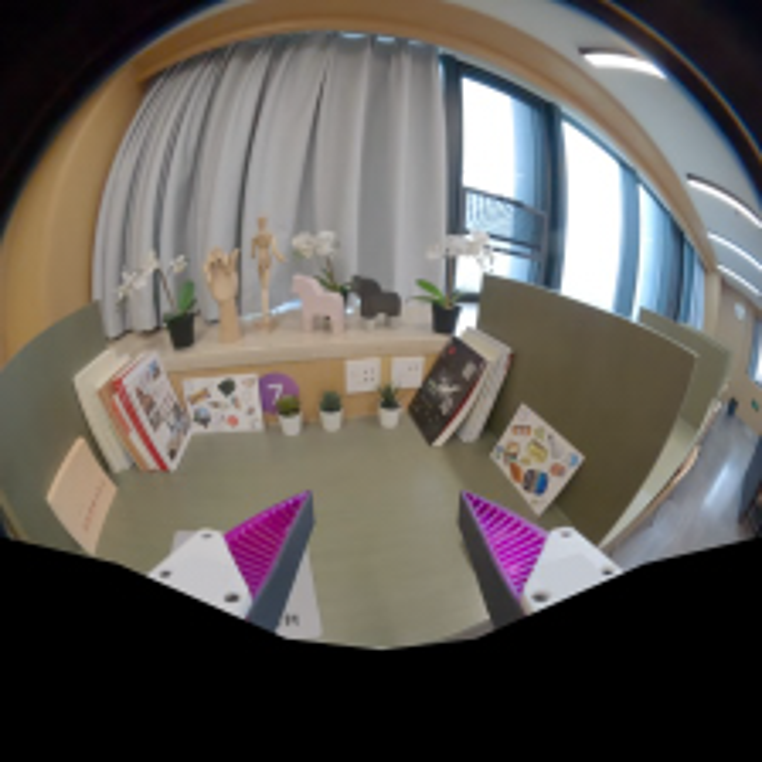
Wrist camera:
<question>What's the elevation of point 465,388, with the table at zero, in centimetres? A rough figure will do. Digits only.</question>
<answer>15</answer>
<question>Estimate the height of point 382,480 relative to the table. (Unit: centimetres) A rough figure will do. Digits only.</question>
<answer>0</answer>
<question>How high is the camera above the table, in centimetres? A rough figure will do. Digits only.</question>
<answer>44</answer>
